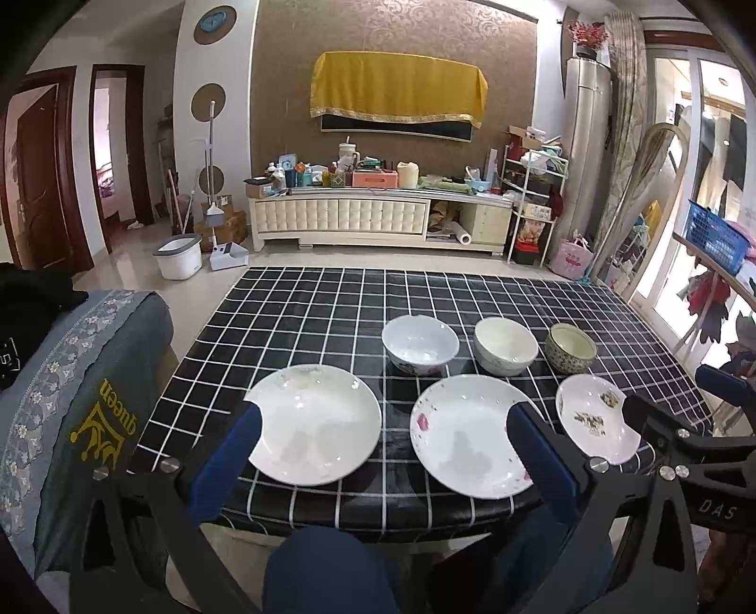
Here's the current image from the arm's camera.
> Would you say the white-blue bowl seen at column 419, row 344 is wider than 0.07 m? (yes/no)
Yes
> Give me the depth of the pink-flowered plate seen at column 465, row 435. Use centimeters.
34.2 cm
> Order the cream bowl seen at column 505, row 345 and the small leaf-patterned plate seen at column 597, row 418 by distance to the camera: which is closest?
The small leaf-patterned plate
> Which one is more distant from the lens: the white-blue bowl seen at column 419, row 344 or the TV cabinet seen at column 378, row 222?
The TV cabinet
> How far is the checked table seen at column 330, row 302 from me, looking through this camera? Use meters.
0.582 m
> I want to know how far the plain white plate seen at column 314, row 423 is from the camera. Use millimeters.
338 mm
